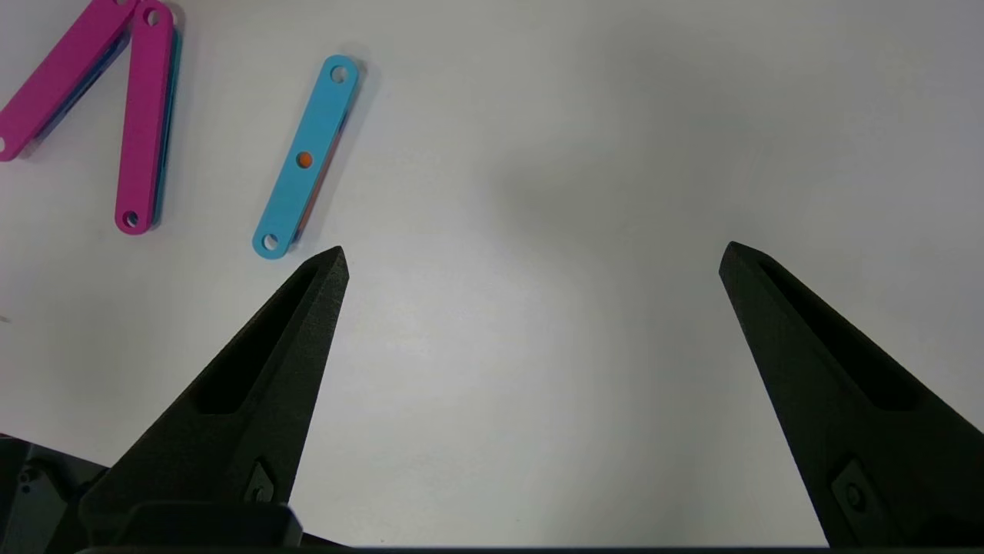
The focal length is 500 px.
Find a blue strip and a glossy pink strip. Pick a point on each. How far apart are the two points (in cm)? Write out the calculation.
Blue strip: at (333, 95), depth ≈ 27.1 cm
Glossy pink strip: at (131, 158), depth ≈ 28.1 cm
Offset across the image ≈ 12.2 cm
Depth offset = 28.1 - 27.1 = 1.0 cm
Distance = √(offset across the image² + depth offset²) = √(12.2² + 1.0²) = 12.2 cm
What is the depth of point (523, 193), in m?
0.284
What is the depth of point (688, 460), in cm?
29.7
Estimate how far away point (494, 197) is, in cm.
28.5
